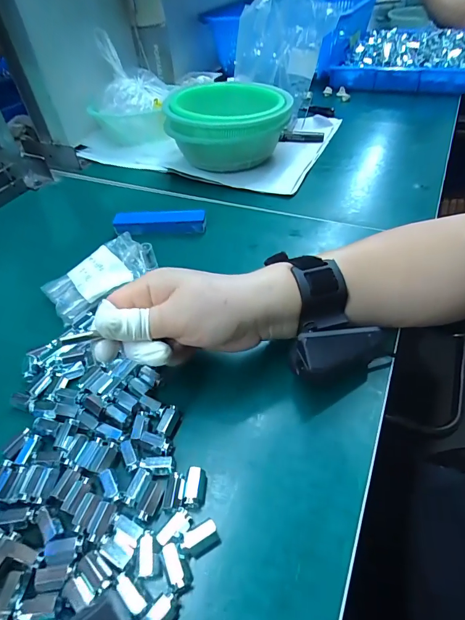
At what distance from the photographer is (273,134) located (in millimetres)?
505

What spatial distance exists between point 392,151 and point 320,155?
112 mm

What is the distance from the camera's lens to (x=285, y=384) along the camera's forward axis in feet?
0.898

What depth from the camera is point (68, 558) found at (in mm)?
199

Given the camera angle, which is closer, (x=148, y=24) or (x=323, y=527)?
(x=323, y=527)

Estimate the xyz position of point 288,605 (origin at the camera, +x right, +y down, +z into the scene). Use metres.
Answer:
(0.029, 0.154, 0.184)

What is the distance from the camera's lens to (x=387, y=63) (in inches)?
28.98

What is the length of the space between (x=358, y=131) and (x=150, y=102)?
1.197ft

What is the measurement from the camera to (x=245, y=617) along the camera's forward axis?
182mm

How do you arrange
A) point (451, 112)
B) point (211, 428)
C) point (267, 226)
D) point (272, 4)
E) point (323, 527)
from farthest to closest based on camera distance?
point (451, 112), point (272, 4), point (267, 226), point (211, 428), point (323, 527)

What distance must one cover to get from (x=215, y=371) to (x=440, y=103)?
729mm

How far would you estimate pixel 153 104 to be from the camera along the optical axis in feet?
1.991

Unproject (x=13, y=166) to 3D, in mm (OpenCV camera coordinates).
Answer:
(-326, -213, 528)

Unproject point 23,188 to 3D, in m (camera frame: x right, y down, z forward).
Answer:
(-0.319, -0.186, 0.542)

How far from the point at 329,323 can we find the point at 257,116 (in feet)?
1.101

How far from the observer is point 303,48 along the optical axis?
61.3cm

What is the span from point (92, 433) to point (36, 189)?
17.71 inches

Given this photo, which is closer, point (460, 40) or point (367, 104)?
point (367, 104)

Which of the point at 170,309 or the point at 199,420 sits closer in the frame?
the point at 170,309

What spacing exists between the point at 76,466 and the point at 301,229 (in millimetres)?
332

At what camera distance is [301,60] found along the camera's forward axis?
64.8 cm

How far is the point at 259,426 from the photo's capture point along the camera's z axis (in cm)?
25.7

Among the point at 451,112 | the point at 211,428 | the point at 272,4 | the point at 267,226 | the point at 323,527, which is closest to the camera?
the point at 323,527
